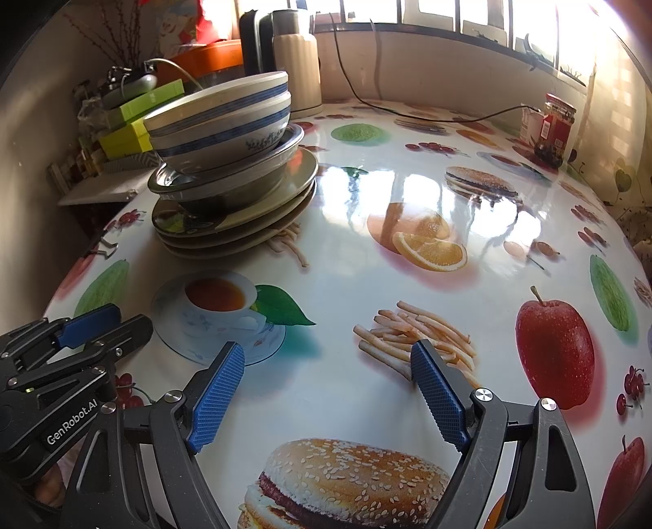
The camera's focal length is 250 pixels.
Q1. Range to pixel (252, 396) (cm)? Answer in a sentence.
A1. From the viewpoint of this photo, pixel (252, 396) is 11.1 cm away.

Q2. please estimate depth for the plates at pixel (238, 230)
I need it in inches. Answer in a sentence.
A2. The plates at pixel (238, 230) sits 6.0 in from the camera.

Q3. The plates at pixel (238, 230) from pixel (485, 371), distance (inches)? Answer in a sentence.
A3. The straight-line distance between the plates at pixel (238, 230) and pixel (485, 371) is 6.6 in.

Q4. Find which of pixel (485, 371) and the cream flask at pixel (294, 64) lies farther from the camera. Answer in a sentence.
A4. Between pixel (485, 371) and the cream flask at pixel (294, 64), the one lying at greater depth is the cream flask at pixel (294, 64).

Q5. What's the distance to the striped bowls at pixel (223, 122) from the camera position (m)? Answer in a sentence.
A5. Along the camera's viewing axis, the striped bowls at pixel (223, 122) is 0.115 m out.

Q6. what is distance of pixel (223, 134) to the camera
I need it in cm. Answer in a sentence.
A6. From where the picture was taken, pixel (223, 134) is about 12.0 cm away.

